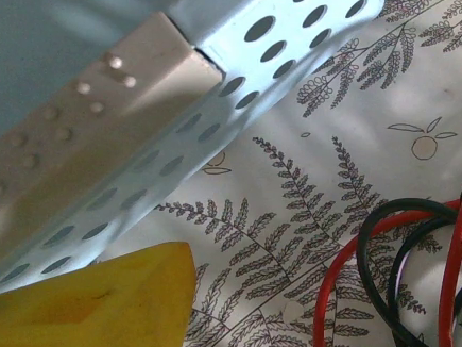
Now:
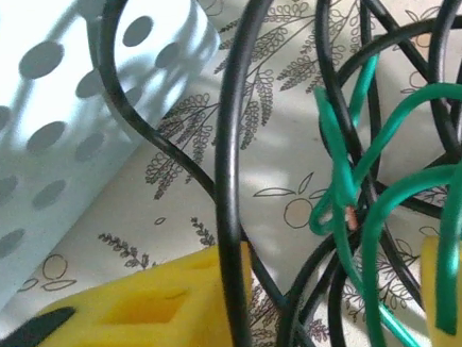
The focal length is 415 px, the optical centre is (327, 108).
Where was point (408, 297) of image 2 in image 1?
out of view
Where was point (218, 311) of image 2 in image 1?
on the gripper
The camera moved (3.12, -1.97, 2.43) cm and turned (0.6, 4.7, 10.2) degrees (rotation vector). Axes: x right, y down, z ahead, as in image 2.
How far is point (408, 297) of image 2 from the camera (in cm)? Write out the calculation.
Same point in image 1: out of view, so can't triangulate
Estimated depth ≈ 10.8 cm
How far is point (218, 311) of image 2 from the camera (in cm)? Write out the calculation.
Same point in image 1: it moves with the camera, so can't triangulate
Estimated depth ≈ 7.0 cm
